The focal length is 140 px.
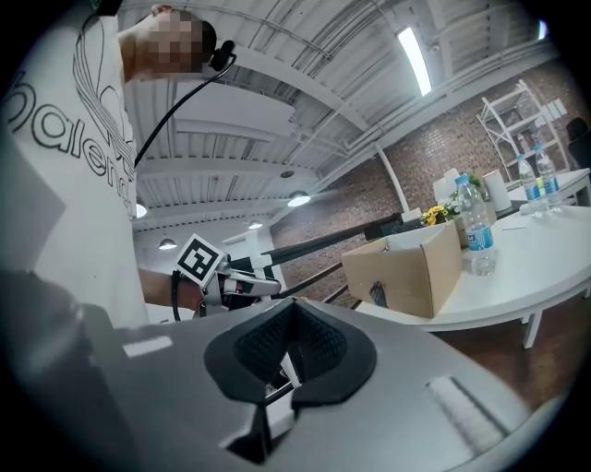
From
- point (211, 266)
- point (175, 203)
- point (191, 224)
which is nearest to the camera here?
point (211, 266)

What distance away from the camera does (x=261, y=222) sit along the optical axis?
497.6 centimetres

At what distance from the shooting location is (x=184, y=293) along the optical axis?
198 millimetres

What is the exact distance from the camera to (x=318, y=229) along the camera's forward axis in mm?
3938

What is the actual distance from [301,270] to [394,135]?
419.4 centimetres

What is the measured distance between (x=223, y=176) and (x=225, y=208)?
1102 mm

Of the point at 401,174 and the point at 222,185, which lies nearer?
the point at 401,174

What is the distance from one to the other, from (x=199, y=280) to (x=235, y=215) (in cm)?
455.4

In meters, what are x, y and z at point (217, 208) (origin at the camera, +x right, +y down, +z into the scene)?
(-2.023, -0.631, 3.284)

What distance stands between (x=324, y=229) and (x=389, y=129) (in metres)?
2.81

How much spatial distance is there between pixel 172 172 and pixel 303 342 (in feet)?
8.45

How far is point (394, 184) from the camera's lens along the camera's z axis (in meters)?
2.25

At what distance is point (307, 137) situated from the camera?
83.95 inches

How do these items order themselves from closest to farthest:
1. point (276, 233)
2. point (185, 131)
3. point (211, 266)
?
point (211, 266), point (185, 131), point (276, 233)

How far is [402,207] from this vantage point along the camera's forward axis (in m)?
2.29

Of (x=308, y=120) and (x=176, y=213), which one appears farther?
(x=176, y=213)

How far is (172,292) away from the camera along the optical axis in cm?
18.9

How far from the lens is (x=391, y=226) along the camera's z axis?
2.690ft

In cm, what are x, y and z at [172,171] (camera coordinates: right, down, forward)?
(-183.2, -90.9, 155.8)

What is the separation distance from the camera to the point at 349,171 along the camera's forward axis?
3.03m

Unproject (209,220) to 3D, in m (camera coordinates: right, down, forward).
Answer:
(-2.720, -0.391, 3.944)

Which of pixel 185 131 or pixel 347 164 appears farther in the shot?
pixel 347 164

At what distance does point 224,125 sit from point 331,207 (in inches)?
114.14
